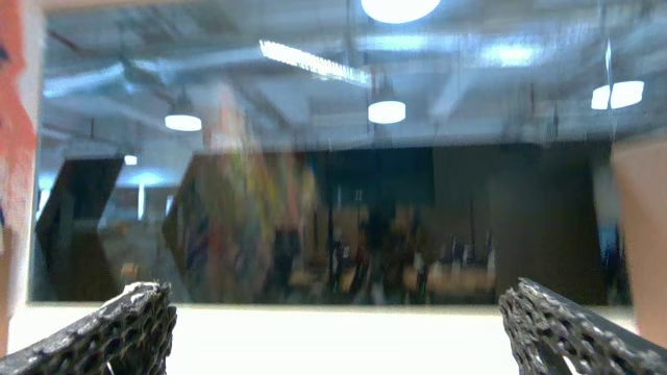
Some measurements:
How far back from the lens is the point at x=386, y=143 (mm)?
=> It's about 971 mm away.
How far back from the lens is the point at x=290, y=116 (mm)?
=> It's about 1033 mm away.
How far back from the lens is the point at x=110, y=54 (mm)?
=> It's about 1145 mm away.
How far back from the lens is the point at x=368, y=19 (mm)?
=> It's about 1040 mm away.
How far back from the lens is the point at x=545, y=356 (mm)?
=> It's about 81 mm away.
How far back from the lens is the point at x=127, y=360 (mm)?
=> It's about 74 mm away.
